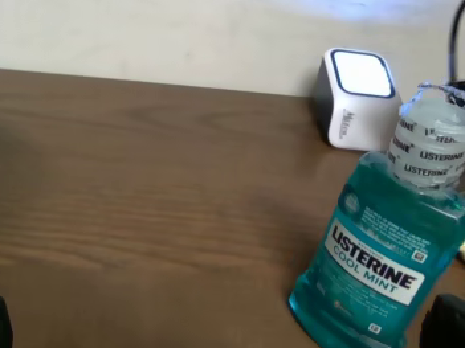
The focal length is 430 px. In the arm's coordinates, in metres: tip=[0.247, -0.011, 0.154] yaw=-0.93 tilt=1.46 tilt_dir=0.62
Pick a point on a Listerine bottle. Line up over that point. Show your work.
Listerine bottle: at (388, 258)
Going straight down, the gripper lands: below the picture
Offset right in the picture ≈ 0.104 m
Offset up in the picture ≈ 0.104 m
Picture right, in the arm's axes = (cos(yaw), sin(yaw)) = (cos(-0.93), sin(-0.93)) = (0.598, -0.802)
Picture up, in the arm's axes = (-sin(yaw), cos(yaw)) = (0.802, 0.598)
Move = offset right × picture right + offset up × picture up = 0.104 × (0.598, -0.802) + 0.104 × (0.802, 0.598) = (0.146, -0.021) m
Target = tip + move = (0.247, -0.011) + (0.146, -0.021) = (0.393, -0.032) m
Distance to move = √(0.146² + (-0.021)²) = 0.148 m
Lined up to begin with (within 0.02 m)? 0.148 ≥ 0.02, so no
